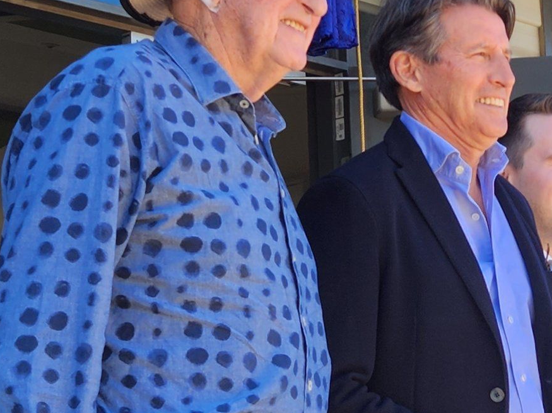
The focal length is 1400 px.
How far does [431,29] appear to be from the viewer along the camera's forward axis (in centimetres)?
257

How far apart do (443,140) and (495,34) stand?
0.25 metres

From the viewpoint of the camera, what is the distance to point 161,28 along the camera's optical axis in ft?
6.59

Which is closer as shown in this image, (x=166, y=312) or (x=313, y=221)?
(x=166, y=312)

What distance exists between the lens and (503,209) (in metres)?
2.51

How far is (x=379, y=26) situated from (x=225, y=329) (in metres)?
1.11

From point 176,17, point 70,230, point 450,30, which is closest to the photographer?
point 70,230

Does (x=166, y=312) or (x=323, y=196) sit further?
(x=323, y=196)

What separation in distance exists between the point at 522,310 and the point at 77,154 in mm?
969

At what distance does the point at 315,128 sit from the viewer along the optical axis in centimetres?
434

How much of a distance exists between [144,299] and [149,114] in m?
0.24

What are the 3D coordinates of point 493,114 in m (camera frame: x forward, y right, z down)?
(2.49, 0.39, -0.16)

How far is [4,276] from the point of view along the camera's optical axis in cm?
164

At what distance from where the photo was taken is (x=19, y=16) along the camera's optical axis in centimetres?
374

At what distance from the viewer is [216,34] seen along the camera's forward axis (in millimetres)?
1996

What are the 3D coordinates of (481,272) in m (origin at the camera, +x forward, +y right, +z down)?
(2.29, 0.34, 0.11)

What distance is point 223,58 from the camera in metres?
1.99

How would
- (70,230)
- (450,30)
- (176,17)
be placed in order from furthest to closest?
(450,30)
(176,17)
(70,230)

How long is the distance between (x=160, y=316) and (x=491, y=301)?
75 cm

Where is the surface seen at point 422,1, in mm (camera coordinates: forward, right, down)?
(2599, 273, -382)

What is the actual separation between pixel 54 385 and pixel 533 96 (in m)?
1.87

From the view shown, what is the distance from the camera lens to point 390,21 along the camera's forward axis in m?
2.64
